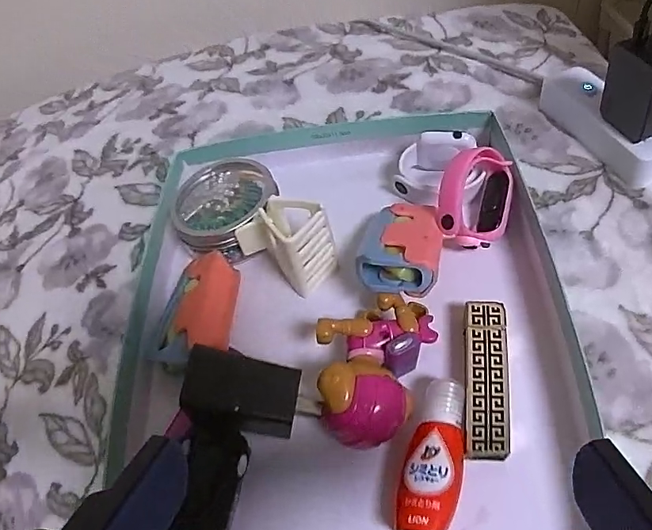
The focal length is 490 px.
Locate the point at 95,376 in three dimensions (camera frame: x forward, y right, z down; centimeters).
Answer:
(27.4, -14.5, 6.6)

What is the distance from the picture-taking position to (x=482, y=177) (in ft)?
0.949

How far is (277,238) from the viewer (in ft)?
0.825

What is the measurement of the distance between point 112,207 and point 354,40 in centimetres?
28.8

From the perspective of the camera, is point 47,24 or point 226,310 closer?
point 226,310

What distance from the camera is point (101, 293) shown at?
1.033ft

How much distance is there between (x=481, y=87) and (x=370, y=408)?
1.002 ft

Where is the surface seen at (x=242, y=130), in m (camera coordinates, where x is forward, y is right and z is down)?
(0.396, -0.072, -0.113)

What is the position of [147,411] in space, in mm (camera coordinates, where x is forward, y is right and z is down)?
(250, -100, 79)

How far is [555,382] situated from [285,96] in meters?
0.324

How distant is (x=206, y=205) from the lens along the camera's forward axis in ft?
1.010

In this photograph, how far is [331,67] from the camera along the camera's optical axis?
1.416 feet

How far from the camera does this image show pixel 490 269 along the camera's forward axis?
26.9 centimetres

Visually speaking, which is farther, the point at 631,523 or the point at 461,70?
the point at 461,70

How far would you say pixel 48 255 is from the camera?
35.1 cm

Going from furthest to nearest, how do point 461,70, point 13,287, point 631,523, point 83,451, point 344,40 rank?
1. point 344,40
2. point 461,70
3. point 13,287
4. point 83,451
5. point 631,523

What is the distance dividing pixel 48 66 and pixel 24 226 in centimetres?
27.2

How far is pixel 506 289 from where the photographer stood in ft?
0.853

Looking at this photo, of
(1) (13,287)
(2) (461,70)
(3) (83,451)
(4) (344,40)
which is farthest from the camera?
(4) (344,40)

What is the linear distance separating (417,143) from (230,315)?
0.161m

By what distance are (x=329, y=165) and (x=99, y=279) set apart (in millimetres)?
184

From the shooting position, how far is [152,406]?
0.253 m

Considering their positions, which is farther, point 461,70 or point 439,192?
point 461,70
